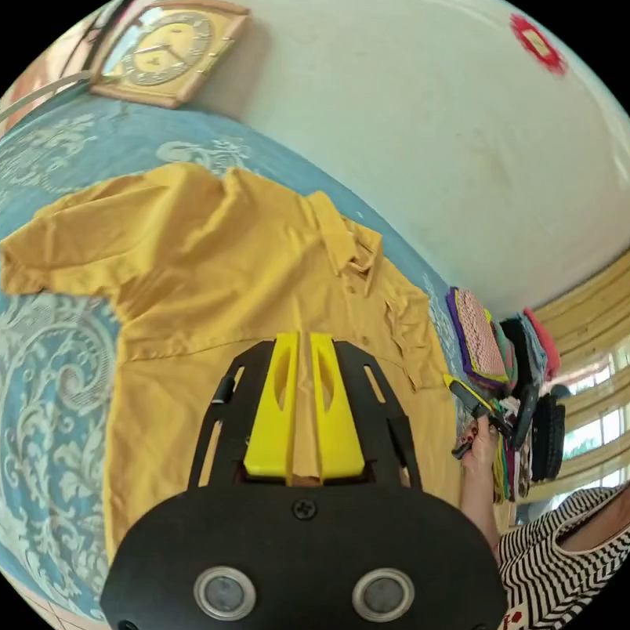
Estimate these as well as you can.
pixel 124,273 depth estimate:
19.0 cm
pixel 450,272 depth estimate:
107.9 cm
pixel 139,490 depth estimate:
11.4 cm
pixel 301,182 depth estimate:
55.5 cm
